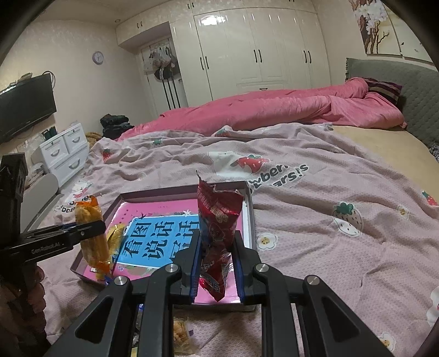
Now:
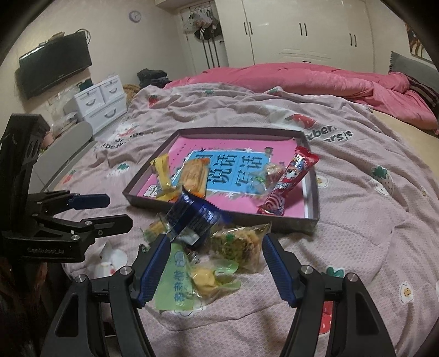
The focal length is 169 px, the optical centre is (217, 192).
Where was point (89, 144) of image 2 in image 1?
[55, 198]
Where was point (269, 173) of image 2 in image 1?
hidden
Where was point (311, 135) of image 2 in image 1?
[259, 180]
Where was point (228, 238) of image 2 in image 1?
hidden
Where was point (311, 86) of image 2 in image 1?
[263, 117]
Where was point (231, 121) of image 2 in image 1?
[174, 177]
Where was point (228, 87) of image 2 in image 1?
[177, 134]
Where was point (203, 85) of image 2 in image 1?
[152, 135]
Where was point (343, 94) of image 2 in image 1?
[299, 117]
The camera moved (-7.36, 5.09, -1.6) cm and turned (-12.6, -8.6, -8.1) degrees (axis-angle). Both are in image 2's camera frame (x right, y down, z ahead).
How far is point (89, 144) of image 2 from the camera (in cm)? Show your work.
Match in image 1: (55, 198)
Lens distortion: too large to triangulate
Depth ≈ 100.4 cm
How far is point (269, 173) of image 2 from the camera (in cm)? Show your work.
Match in image 1: hidden, so can't triangulate
Depth ≈ 23.1 cm
